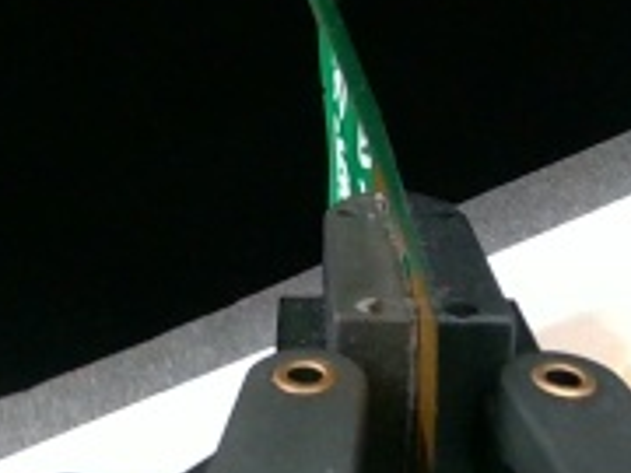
**Question:** Checking: how far is the spot at pixel (x=57, y=422) from my camera right now?
**Answer:** Estimated at 123.0 cm.

**Question:** how far apart the spot at pixel (x=219, y=8) and the spot at pixel (x=373, y=317)
**Answer:** It's about 84.1 cm.

**Question:** Can you tell if the spot at pixel (x=15, y=275) is more than 52 cm away from the camera? Write 1 for yes and 0 for no.
**Answer:** 1

**Question:** How far back from the lens is the spot at pixel (x=580, y=64)?
**Answer:** The depth is 104.0 cm.

**Question:** Can you tell how far the spot at pixel (x=545, y=152) is from the camera?
**Answer:** About 112.1 cm.

**Question:** What depth would a depth sensor at the camera report for the spot at pixel (x=219, y=8)?
**Answer:** Its depth is about 86.8 cm.

